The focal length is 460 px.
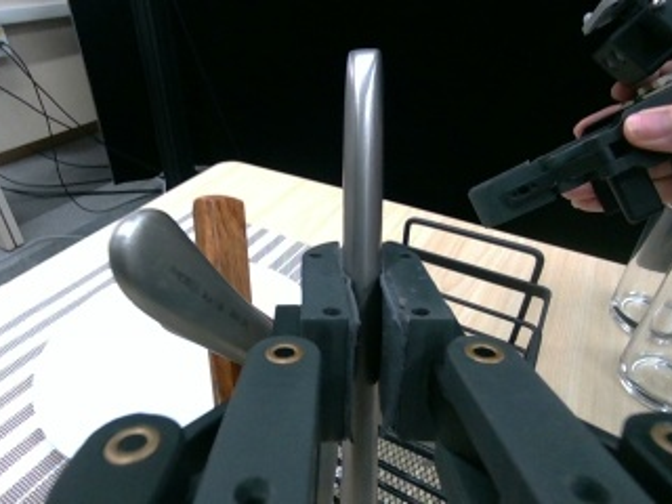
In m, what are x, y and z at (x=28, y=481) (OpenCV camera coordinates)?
(-0.179, 0.134, 0.255)

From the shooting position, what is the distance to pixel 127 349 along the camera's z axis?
0.330 meters

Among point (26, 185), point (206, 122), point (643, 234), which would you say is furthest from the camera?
point (26, 185)

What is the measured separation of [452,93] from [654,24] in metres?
0.930

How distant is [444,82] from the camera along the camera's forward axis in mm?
1102

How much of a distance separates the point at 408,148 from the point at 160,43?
2.595 ft

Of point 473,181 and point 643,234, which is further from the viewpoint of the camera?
point 473,181

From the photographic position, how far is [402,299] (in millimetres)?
84

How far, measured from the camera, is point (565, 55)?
967mm

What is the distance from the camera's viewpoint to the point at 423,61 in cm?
109.9

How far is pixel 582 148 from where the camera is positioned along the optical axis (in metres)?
0.226

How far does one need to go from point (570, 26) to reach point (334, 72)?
0.553 m

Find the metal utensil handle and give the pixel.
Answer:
(362, 158)

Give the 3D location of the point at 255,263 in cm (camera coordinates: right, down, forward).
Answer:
(-7.8, 1.1, 43.2)

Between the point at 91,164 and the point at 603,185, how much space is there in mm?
2255

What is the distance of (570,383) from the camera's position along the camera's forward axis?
1.092ft

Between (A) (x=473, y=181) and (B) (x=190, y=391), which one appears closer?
(B) (x=190, y=391)

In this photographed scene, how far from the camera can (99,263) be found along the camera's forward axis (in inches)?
16.72
